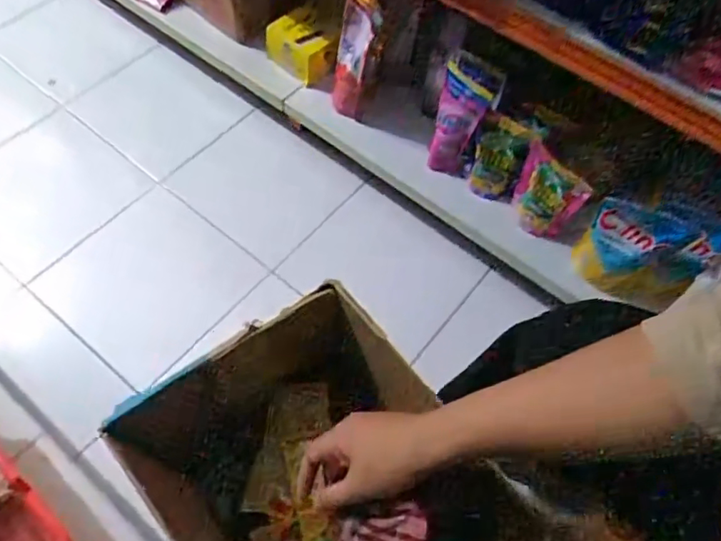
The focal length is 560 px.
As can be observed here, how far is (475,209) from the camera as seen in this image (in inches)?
39.44

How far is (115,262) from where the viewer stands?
1085mm

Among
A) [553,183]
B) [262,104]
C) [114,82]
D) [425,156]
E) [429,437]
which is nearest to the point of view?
[429,437]

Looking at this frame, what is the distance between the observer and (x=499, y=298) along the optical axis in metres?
0.958

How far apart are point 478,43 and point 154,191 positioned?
641mm

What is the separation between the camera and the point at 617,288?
2.777ft

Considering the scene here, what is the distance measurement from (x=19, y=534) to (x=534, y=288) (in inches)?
30.61

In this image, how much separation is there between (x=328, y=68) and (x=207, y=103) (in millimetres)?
420

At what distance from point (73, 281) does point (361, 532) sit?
858 mm

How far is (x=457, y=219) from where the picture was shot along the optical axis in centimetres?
101.4

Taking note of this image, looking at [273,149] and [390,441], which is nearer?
[390,441]

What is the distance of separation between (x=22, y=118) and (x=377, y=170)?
41.96 inches

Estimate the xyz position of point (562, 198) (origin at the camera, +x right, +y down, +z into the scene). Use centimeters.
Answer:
(29.7, -10.6, 82.9)

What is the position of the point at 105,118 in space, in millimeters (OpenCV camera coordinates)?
(-642, -384, 1419)

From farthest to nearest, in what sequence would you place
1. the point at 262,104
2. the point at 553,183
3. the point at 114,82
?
the point at 114,82 → the point at 262,104 → the point at 553,183

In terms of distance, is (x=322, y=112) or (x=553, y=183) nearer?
(x=553, y=183)

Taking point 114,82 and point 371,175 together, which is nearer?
point 371,175

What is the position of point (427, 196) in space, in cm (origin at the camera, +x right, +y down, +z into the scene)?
(12.0, -13.2, 101.1)

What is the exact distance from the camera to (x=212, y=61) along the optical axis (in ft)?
3.973

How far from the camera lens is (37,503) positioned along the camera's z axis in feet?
2.107

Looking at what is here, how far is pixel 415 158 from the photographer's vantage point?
1013 mm

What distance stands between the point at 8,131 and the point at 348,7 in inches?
43.88

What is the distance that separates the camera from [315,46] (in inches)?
41.51
